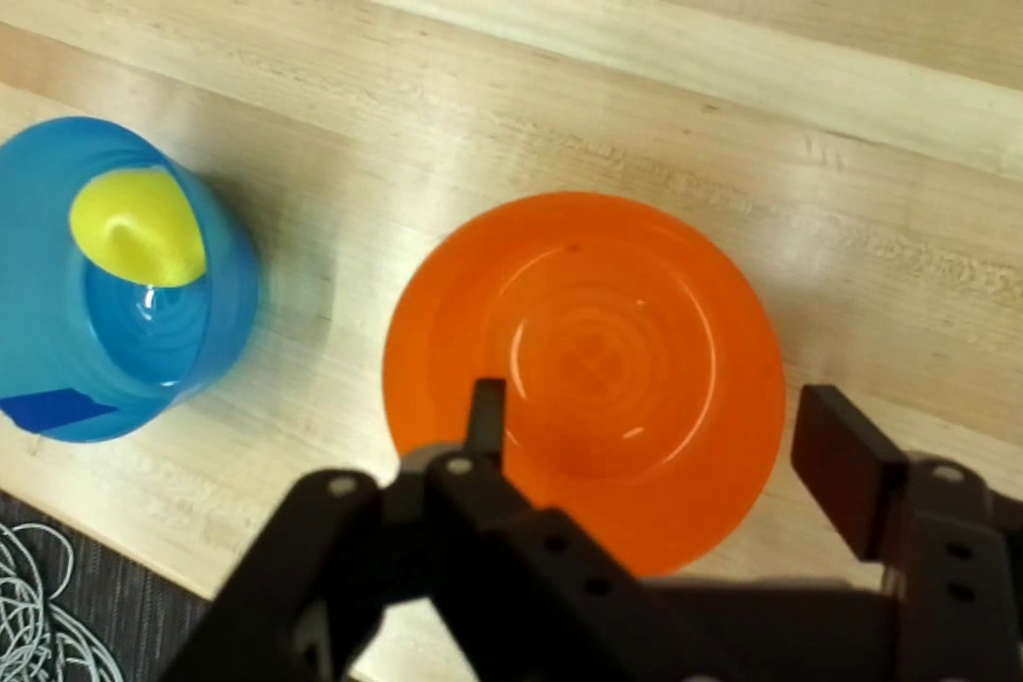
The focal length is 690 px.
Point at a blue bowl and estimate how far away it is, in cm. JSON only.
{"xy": [13, 294], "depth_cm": 28.0}
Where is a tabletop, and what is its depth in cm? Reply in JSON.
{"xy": [891, 180], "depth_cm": 22.9}
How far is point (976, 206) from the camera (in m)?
0.223
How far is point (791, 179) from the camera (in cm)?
23.7
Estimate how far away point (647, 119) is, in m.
0.248
